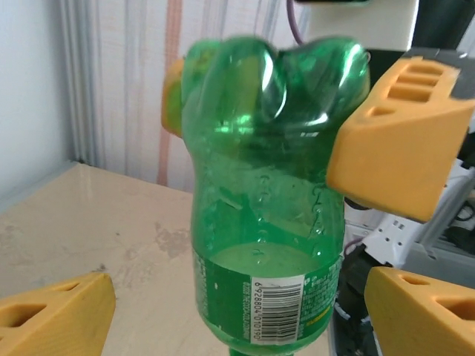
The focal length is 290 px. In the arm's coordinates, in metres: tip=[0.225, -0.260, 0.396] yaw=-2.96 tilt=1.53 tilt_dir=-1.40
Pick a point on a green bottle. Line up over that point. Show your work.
Green bottle: at (264, 109)
Where the gripper would land: (237, 281)
Offset right in the picture ≈ -0.001 m
Offset up in the picture ≈ 0.009 m
Picture right, in the arm's axes = (cos(yaw), sin(yaw)) = (cos(-2.96), sin(-2.96)) = (-0.984, -0.181)
Picture up, in the arm's axes = (-sin(yaw), cos(yaw)) = (0.181, -0.984)
Move = offset right × picture right + offset up × picture up = -0.001 × (-0.984, -0.181) + 0.009 × (0.181, -0.984) = (0.003, -0.009) m
Target = tip + move = (0.225, -0.260) + (0.003, -0.009) = (0.228, -0.269) m
Length of the move = √(0.003² + (-0.009)²) = 0.009 m
Lined up to begin with (within 0.02 m)? 0.009 < 0.02, so yes
